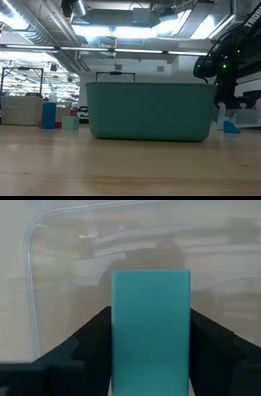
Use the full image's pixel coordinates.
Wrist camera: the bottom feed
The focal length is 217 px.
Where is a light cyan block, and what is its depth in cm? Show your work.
Pixel: (150, 320)
Endpoints: (112, 335), (189, 335)
Size in pixels = 189 - 112 = 77 px
True size ≈ 2.9 cm
Depth = focal length × true size / size in pixels = 217 × 2.9 / 77 = 8.2 cm
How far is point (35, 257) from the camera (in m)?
0.118
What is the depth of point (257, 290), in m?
0.112
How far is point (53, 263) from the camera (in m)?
0.117
